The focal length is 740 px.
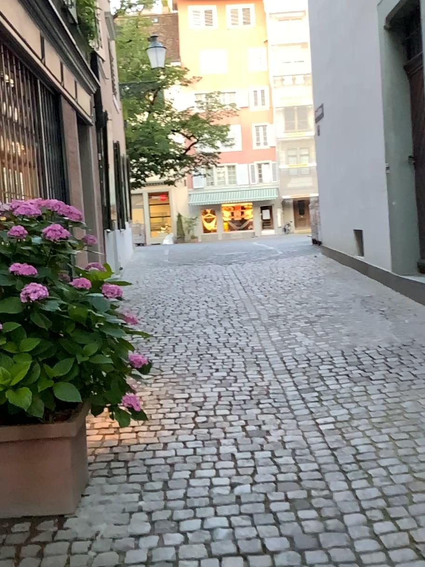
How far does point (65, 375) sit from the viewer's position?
117 inches

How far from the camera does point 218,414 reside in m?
4.31

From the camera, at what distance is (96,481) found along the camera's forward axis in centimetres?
345

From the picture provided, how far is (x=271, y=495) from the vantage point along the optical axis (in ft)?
10.5

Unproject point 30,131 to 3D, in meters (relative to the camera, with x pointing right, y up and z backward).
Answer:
(-1.14, 0.95, -4.67)

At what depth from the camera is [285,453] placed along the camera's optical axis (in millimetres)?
3656

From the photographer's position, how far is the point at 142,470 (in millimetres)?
3543

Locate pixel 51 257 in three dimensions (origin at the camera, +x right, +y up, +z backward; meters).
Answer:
(-0.68, 0.11, -3.17)

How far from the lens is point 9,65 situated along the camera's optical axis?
4.29 m

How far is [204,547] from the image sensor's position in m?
2.78

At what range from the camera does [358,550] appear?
2680 millimetres
